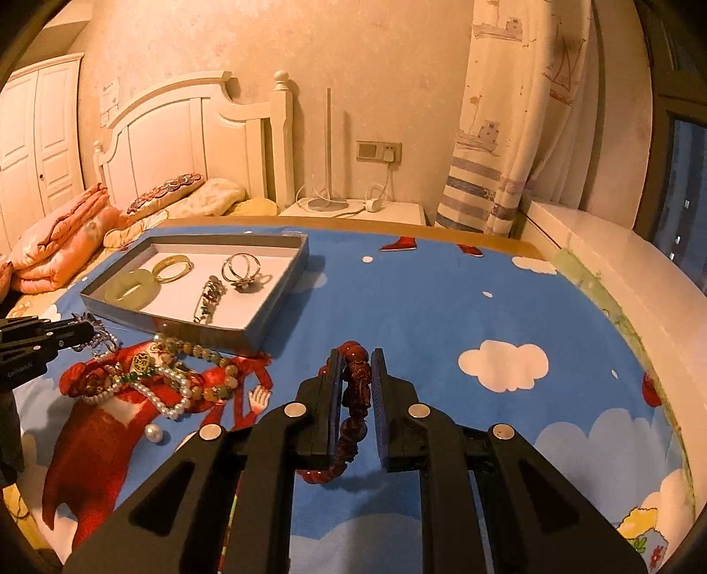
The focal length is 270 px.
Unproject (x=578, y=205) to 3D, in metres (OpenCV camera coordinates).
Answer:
(0.540, -0.209, 0.472)

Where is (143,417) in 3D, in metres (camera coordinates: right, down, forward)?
(-0.165, 0.097, 0.147)

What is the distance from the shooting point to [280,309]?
0.851 feet

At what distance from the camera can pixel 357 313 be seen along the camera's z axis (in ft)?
0.847

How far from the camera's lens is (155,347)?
20.6 centimetres

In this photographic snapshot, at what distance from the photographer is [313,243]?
1.236 feet

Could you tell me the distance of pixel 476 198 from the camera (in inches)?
26.55

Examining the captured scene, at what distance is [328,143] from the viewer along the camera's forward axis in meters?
0.906

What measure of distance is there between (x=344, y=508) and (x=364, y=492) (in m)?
0.016

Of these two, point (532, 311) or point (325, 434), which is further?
point (532, 311)

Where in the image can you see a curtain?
(508, 133)

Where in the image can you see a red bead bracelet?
(359, 384)

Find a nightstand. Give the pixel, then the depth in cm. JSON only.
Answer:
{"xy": [354, 208], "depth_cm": 96.6}

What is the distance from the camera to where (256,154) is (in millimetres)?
989

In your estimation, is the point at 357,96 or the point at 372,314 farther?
the point at 357,96

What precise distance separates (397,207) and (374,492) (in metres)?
0.978

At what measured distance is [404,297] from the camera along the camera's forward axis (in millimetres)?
279

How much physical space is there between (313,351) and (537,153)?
1.804 ft

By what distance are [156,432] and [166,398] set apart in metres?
0.037

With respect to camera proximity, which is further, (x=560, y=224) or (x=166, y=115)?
(x=166, y=115)
